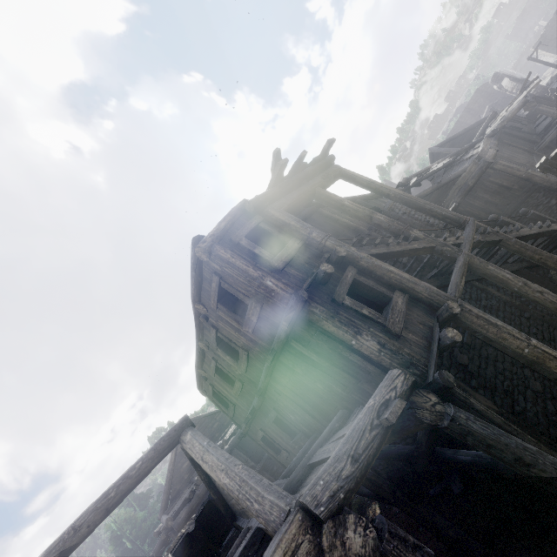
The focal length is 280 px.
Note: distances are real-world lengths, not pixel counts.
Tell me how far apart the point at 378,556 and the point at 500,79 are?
5110cm

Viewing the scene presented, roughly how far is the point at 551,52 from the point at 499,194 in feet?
156

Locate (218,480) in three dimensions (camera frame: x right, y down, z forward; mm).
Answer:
(-1054, 3579, 4926)

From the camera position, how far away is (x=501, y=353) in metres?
8.54

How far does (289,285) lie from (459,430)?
378cm

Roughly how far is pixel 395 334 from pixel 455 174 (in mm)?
14657

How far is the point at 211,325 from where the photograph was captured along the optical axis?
844 centimetres

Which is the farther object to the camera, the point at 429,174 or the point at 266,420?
the point at 429,174

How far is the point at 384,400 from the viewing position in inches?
162

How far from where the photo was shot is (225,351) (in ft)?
29.7

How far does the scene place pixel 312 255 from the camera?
7102 mm

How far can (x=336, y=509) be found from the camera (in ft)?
10.3

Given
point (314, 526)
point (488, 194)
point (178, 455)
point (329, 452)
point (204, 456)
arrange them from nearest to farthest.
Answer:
point (314, 526), point (329, 452), point (204, 456), point (488, 194), point (178, 455)

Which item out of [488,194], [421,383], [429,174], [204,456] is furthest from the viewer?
[429,174]

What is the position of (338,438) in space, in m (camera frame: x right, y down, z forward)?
(1.05, 2.81, 4.90)

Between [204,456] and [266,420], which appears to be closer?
[204,456]

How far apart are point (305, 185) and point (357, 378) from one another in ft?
19.5

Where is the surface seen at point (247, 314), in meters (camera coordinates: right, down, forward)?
(-0.76, 0.89, 6.82)

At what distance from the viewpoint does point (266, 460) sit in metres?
17.4

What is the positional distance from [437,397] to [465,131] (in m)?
29.5

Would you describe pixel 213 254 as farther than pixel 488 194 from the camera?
No

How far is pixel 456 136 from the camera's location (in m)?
25.8

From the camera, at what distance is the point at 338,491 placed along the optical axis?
3221 millimetres
